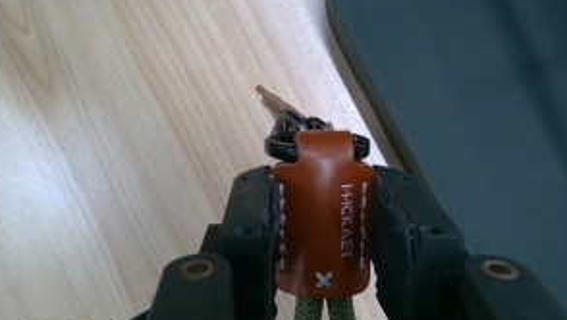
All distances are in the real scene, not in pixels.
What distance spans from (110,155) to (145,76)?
0.052 meters

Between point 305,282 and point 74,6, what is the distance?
244mm

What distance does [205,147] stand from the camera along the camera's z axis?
0.812 feet

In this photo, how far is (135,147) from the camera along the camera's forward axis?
249mm

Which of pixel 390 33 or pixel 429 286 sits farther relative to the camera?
pixel 390 33

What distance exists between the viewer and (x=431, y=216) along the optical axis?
0.257 ft

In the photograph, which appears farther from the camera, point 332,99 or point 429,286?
point 332,99

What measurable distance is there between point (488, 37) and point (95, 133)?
239mm

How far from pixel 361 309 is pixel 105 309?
0.491 ft

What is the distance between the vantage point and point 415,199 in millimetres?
85

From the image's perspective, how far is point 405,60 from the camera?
0.246 m

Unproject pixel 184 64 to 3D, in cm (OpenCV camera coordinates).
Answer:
(-5.9, -5.7, 25.3)

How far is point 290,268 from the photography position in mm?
96

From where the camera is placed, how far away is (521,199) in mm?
236

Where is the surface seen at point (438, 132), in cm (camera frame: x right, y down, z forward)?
(9.0, -1.6, 24.2)

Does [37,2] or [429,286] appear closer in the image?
[429,286]

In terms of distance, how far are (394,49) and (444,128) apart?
0.055 meters

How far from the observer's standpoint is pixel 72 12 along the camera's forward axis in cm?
25.8

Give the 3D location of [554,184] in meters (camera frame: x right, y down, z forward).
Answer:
(0.155, 0.014, 0.236)

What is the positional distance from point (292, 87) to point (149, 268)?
13.5 centimetres

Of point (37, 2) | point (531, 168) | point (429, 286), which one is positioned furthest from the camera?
point (37, 2)

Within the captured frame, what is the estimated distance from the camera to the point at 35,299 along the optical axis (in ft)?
0.801

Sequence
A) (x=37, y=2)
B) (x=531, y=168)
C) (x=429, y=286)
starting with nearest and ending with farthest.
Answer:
(x=429, y=286), (x=531, y=168), (x=37, y=2)
